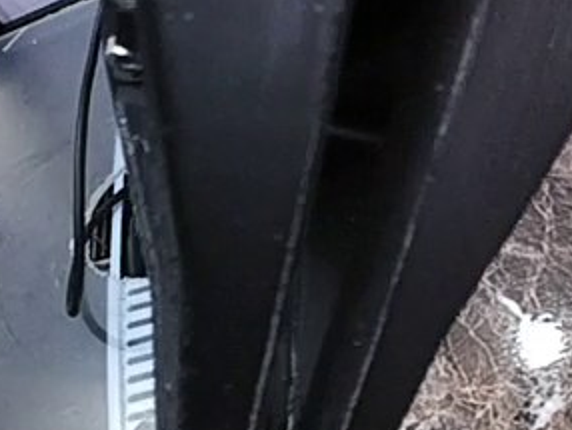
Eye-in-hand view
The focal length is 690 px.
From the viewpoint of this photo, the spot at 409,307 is 0.062 metres away.
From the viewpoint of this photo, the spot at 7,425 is 0.351 metres away.
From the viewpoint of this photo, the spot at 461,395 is 0.295 metres away.
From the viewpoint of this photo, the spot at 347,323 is 0.065 metres away.
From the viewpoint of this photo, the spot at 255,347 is 0.060 metres away.
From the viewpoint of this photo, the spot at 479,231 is 0.061 metres away.
